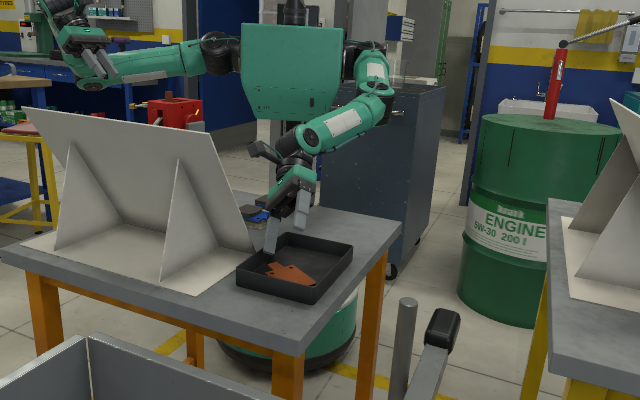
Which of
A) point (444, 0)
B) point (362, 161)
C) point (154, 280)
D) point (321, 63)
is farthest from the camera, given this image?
point (444, 0)

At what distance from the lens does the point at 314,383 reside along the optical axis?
175.2 centimetres

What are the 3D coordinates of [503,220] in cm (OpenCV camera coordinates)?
(79.3, 8.9, 211.5)

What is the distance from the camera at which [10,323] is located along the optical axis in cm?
200.1

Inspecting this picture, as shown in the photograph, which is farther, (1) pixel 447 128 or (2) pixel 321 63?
(1) pixel 447 128

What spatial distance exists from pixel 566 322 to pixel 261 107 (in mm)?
1183

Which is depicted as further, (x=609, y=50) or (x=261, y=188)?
(x=261, y=188)

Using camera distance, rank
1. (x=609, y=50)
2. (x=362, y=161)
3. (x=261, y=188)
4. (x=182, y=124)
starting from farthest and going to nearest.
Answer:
(x=261, y=188), (x=609, y=50), (x=362, y=161), (x=182, y=124)

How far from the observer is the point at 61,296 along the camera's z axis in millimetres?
2226

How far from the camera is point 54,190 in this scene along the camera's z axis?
246.5 centimetres

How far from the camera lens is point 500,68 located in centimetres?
353.2

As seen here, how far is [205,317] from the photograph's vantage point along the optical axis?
0.76 m

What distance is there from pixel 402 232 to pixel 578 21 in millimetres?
1977

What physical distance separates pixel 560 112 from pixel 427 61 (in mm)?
3486

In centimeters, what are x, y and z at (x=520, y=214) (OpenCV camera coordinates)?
(84.5, 6.1, 206.2)

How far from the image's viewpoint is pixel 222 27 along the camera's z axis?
4909 millimetres

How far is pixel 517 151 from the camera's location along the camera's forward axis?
2020 millimetres

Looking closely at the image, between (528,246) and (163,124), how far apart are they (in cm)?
161.3

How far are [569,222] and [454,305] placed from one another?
1386 millimetres

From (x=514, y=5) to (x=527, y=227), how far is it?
6.686 feet

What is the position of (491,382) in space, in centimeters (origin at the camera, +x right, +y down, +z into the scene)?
(63.5, 67.6, 181.3)

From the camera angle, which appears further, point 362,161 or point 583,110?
point 583,110

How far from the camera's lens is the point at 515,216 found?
2076mm
